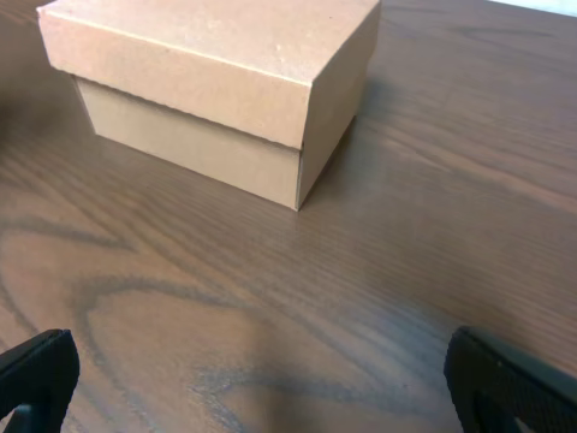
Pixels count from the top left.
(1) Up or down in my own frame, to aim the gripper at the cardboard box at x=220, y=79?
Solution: up
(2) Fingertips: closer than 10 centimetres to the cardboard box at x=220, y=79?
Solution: no
